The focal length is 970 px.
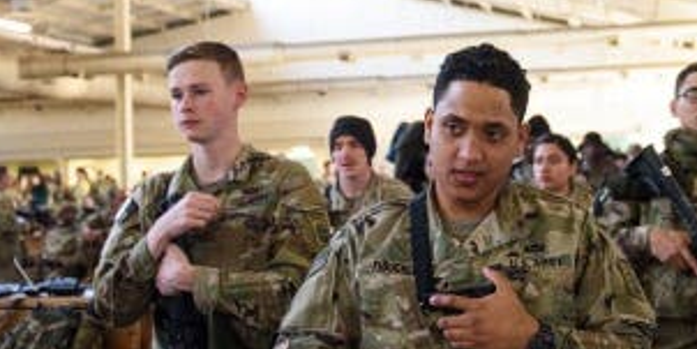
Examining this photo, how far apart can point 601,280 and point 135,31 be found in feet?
78.2

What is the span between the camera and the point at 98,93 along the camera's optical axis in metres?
22.1

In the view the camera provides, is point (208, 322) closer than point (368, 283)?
No

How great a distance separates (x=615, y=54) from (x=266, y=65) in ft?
25.8

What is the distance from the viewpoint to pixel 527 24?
2245cm

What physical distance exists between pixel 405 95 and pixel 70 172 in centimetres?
1020

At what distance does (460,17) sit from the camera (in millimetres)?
22988

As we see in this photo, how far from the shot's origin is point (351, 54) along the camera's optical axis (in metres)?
19.1

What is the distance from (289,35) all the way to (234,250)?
21780 mm

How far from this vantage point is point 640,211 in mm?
3308

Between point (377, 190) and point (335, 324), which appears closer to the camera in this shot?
point (335, 324)

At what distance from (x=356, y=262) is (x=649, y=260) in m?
1.69

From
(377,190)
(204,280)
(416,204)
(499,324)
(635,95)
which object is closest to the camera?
(499,324)

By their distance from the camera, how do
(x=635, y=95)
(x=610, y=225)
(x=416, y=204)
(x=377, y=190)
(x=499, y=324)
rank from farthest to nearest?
(x=635, y=95) → (x=377, y=190) → (x=610, y=225) → (x=416, y=204) → (x=499, y=324)

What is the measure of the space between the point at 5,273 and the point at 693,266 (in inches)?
306

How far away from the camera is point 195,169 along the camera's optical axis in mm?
2860

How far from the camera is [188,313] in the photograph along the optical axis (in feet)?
8.57

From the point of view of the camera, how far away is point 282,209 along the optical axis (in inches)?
108

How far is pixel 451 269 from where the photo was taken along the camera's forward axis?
5.60 feet

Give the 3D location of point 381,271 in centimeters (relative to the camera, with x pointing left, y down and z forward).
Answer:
(-6, 18, 175)

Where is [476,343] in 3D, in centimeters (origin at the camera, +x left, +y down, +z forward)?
(-20, 27, 153)

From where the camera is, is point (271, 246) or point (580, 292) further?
point (271, 246)

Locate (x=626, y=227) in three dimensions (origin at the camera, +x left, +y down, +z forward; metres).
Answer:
(-0.97, 0.18, 3.30)
